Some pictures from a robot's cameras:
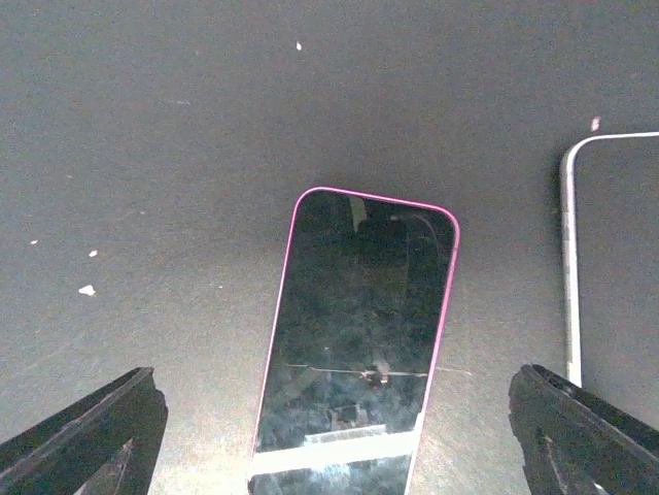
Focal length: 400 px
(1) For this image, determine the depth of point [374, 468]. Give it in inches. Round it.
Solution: 7 inches
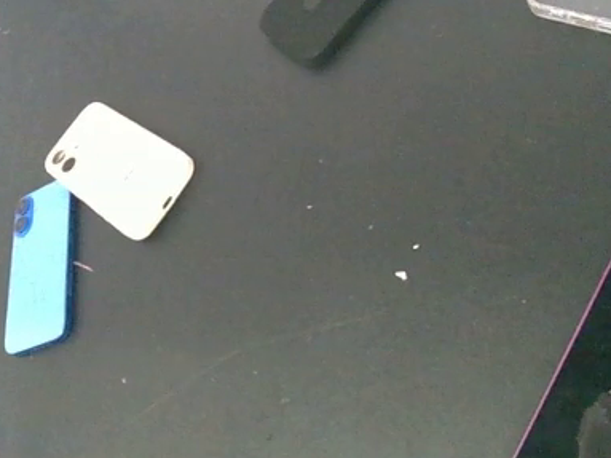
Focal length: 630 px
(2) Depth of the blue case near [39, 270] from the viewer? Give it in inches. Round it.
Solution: 20 inches
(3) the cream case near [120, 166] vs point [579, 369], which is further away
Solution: The cream case near [120, 166]
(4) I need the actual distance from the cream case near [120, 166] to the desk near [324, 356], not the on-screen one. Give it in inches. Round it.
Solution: 9 inches
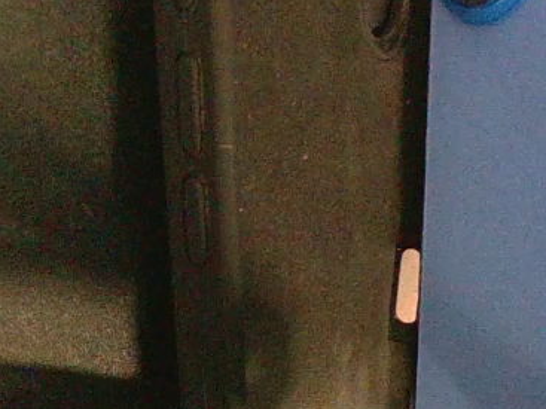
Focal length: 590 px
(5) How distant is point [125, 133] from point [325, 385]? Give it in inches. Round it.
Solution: 3 inches
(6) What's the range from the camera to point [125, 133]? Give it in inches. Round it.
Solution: 3 inches
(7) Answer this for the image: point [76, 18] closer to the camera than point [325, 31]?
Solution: Yes
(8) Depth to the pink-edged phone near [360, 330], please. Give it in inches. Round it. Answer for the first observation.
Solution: 7 inches
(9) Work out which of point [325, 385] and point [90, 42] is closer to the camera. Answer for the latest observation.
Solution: Point [90, 42]
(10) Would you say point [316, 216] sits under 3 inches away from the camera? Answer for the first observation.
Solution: No
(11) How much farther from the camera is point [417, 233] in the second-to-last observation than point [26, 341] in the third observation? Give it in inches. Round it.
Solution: 11 inches
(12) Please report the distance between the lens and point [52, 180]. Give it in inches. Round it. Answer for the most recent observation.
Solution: 3 inches
